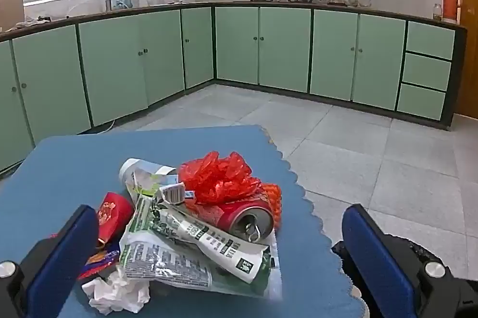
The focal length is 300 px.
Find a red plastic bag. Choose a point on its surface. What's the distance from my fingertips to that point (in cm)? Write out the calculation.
Where the fingertips would meet: pixel (221, 204), depth ≈ 13.1 cm
Red plastic bag: pixel (215, 179), depth ≈ 34.2 cm
Ahead = object depth - fingertip depth = 34.2 - 13.1 = 21.1 cm
Right of the fingertips ≈ -0.8 cm
Down from the fingertips ≈ 2.7 cm
Total distance = √(ahead² + right² + down²) = √(21.1² + (-0.8)² + 2.7²) = 21.3 cm
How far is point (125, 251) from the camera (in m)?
0.266
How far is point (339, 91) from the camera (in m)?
2.173
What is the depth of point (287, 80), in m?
2.409
